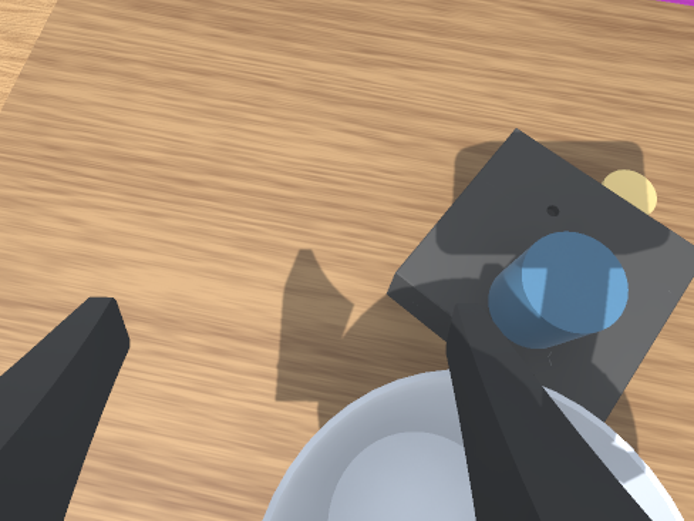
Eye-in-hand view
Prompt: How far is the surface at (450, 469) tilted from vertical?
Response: about 90 deg

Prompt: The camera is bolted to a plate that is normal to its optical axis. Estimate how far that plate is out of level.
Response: about 18 deg

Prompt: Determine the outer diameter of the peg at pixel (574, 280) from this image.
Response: about 1.1 inches

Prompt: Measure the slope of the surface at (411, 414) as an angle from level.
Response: about 71 deg

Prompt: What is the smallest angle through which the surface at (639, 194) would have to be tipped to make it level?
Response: about 0 deg

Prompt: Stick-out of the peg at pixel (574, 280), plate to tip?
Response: about 1.1 inches

